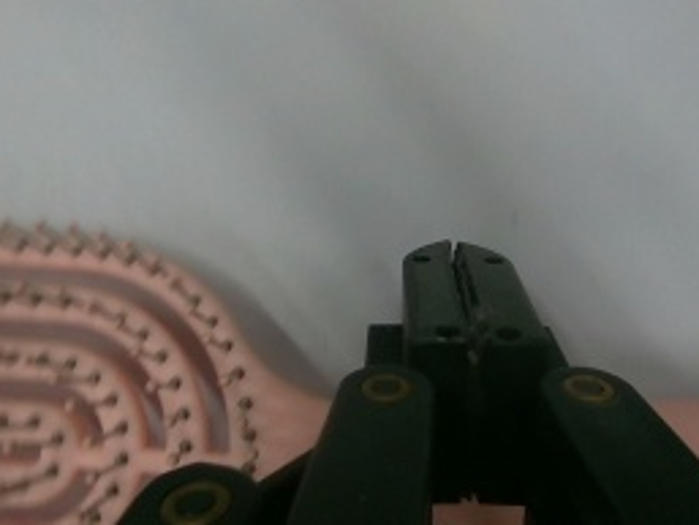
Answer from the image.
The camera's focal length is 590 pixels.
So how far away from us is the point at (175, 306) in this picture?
about 9.6 centimeters
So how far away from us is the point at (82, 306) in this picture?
about 10.5 centimeters
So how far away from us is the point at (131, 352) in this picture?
about 9.6 centimeters
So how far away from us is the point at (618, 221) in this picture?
about 12.4 centimeters
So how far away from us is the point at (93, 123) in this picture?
about 11.7 centimeters
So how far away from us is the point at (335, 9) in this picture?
about 12.7 centimeters
